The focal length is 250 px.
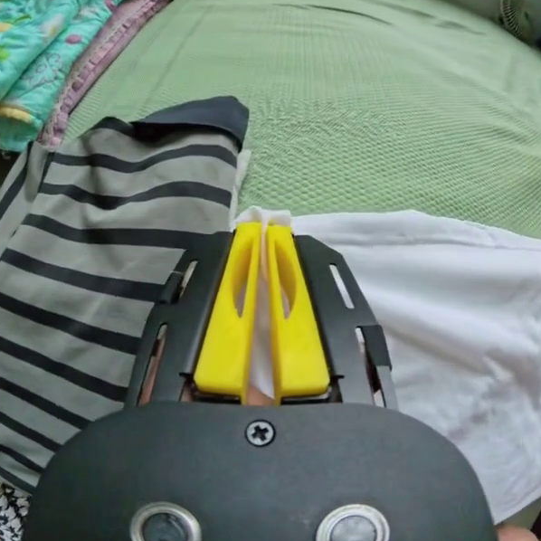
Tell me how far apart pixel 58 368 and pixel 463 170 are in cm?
41.6

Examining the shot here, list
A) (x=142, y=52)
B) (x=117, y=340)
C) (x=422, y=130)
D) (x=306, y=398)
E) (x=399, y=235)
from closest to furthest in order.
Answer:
(x=306, y=398), (x=117, y=340), (x=399, y=235), (x=422, y=130), (x=142, y=52)

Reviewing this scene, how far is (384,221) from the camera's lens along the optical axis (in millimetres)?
194

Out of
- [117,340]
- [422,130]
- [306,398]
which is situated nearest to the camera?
[306,398]

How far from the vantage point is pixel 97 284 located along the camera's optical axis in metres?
0.148

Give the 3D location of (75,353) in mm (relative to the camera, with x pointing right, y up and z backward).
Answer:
(-131, -60, -137)

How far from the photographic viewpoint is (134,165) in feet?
0.569

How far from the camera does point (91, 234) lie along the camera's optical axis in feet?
0.515

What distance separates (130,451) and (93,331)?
127 mm

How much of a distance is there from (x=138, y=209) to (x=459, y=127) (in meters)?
0.371

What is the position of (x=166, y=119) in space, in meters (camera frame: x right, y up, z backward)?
(-0.083, 0.117, -0.166)

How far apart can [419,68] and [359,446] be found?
463 millimetres

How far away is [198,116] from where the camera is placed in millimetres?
167

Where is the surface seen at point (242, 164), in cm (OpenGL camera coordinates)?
(-2.3, 8.6, -19.4)

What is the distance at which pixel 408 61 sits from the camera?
274 millimetres

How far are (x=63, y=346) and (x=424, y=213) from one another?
306 mm

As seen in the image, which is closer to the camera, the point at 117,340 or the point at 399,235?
the point at 117,340

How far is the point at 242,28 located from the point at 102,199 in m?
0.379

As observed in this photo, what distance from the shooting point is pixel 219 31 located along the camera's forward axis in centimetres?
29.3

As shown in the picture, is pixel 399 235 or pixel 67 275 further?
pixel 399 235

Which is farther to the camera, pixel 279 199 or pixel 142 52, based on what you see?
pixel 142 52

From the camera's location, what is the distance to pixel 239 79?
25.1cm

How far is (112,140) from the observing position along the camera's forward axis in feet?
0.528
